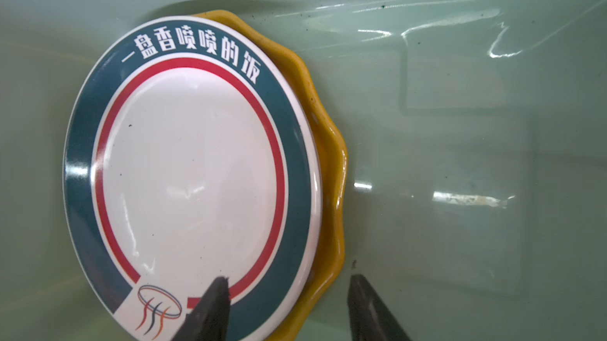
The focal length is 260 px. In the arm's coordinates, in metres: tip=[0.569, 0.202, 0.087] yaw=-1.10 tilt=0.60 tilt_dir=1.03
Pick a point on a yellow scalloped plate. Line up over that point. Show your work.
Yellow scalloped plate: pixel (333, 168)
Going straight down, the gripper lands at: (304, 261)
Offset right in the picture ≈ 0.012 m
Offset up in the picture ≈ 0.039 m
Picture right, in the arm's axes = (cos(yaw), sin(yaw)) = (cos(-1.10), sin(-1.10)) = (0.454, -0.891)
Picture up, in the arm's axes = (-sin(yaw), cos(yaw)) = (0.891, 0.454)
Move = offset right · picture right + offset up · picture up = 0.012 · (0.454, -0.891) + 0.039 · (0.891, 0.454) = (0.040, 0.007) m
Goal = tip + move = (0.569, 0.202) + (0.040, 0.007) = (0.609, 0.209) m
Length of the move = √(0.040² + 0.007²) = 0.041 m
Lined up before the move (within 0.02 m)? 0.041 ≥ 0.02, so no
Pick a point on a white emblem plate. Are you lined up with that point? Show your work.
White emblem plate: pixel (189, 181)
Going straight down, the gripper lands at: (304, 261)
Offset right in the picture ≈ -0.080 m
Offset up in the picture ≈ 0.030 m
Picture right, in the arm's axes = (cos(yaw), sin(yaw)) = (cos(-1.10), sin(-1.10)) = (0.454, -0.891)
Picture up, in the arm's axes = (-sin(yaw), cos(yaw)) = (0.891, 0.454)
Move = offset right · picture right + offset up · picture up = -0.080 · (0.454, -0.891) + 0.030 · (0.891, 0.454) = (-0.010, 0.085) m
Goal = tip + move = (0.569, 0.202) + (-0.010, 0.085) = (0.559, 0.287) m
Length of the move = √((-0.010)² + 0.085²) = 0.086 m
Lined up (within 0.02 m)? 0.086 ≥ 0.02, so no
